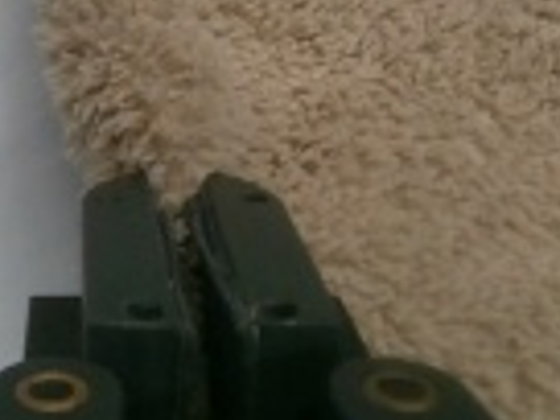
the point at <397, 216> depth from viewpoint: 11.8 cm
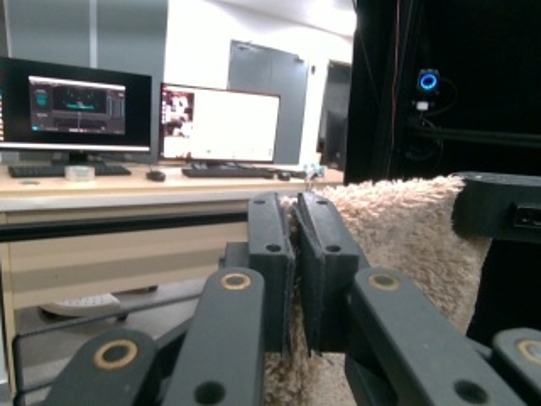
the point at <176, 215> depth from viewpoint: 108.8 cm
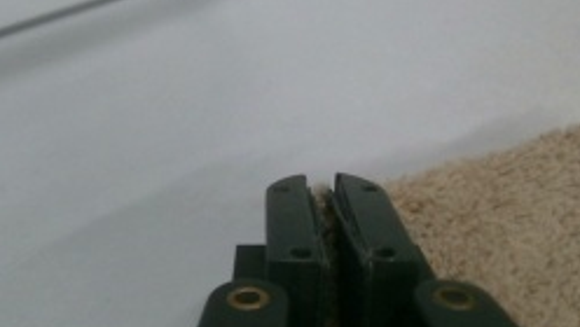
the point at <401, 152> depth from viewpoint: 15.4 cm
